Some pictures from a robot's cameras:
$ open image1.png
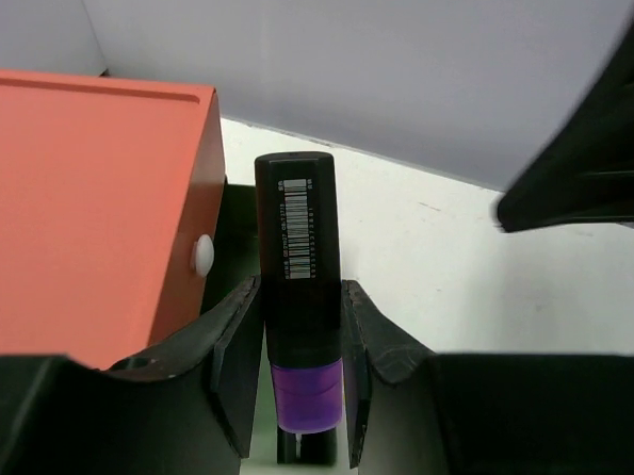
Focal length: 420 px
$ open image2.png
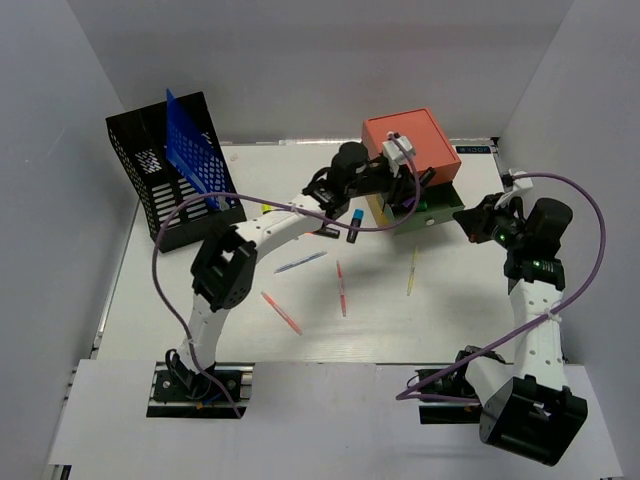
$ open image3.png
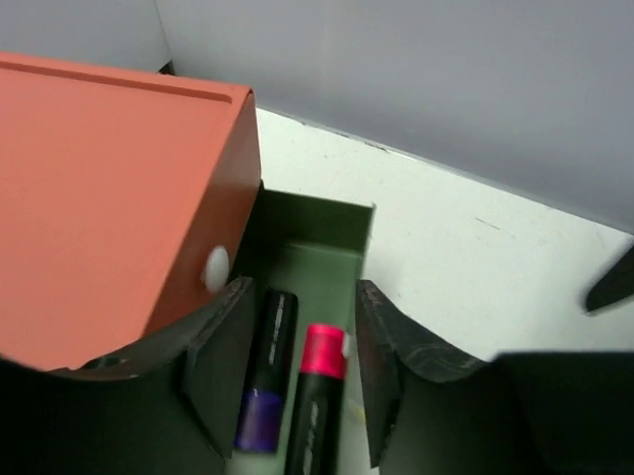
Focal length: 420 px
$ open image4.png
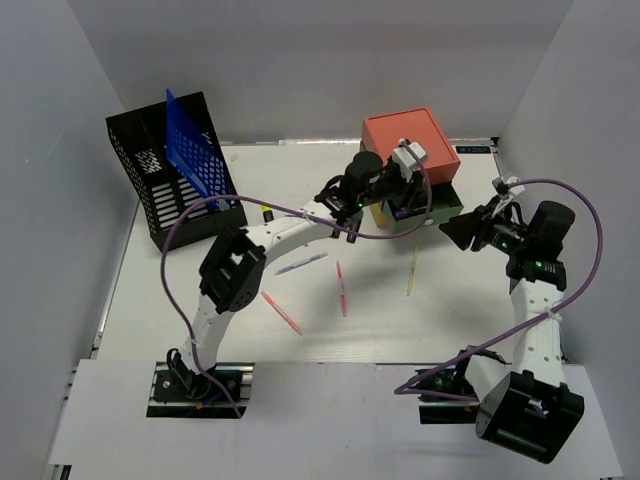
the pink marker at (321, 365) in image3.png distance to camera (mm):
259
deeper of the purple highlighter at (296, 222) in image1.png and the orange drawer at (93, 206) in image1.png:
orange drawer
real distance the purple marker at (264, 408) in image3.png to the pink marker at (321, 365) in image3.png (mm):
42
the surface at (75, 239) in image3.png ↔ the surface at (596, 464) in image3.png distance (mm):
175
